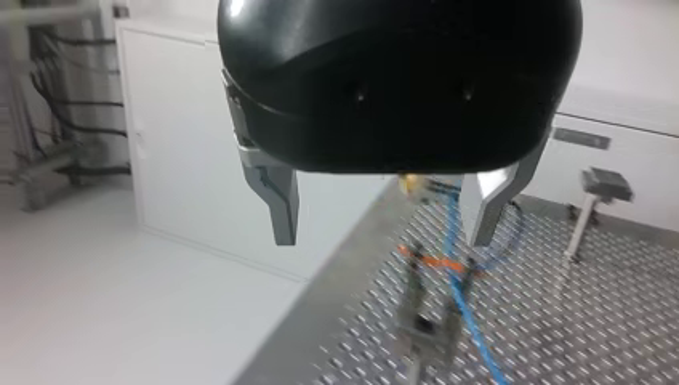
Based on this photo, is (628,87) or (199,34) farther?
(199,34)

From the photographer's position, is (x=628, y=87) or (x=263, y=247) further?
(x=263, y=247)

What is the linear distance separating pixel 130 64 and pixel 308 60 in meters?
1.631

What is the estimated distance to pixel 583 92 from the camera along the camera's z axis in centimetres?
121.4

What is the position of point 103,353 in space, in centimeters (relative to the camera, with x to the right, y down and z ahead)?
(-63.0, 39.5, 128.4)

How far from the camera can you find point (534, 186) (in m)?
1.179

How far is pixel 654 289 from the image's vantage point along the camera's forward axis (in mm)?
547

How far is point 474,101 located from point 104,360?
141.1 cm

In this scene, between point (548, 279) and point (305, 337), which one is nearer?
point (305, 337)

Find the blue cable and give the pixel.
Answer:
[471, 320]

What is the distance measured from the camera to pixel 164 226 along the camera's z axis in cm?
175.9

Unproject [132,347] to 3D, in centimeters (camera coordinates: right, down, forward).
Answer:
(-56.6, 38.6, 131.0)

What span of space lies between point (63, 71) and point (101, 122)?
22.6 centimetres

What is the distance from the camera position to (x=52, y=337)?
131.5 cm

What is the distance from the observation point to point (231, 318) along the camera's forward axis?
144.1 centimetres

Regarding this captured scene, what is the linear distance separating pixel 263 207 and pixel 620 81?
3.445ft

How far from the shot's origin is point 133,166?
1.695 m

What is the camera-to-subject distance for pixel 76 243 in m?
1.700

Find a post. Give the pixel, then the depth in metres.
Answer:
[429,326], 0.254 metres
